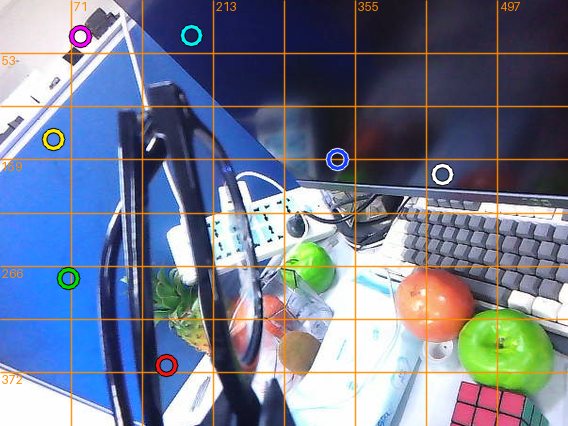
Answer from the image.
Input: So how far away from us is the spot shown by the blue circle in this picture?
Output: 43.3 cm
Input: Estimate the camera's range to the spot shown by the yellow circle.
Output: 61.1 cm
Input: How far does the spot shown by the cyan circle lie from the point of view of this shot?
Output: 37.4 cm
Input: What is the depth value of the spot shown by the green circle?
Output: 64.7 cm
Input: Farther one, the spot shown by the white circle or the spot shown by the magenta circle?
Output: The spot shown by the magenta circle
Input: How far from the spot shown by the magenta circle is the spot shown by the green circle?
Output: 626.5 cm
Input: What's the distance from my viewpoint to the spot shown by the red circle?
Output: 75.0 cm
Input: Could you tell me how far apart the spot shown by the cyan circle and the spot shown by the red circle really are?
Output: 57.6 cm
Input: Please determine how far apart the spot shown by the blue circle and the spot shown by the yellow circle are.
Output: 42.1 cm
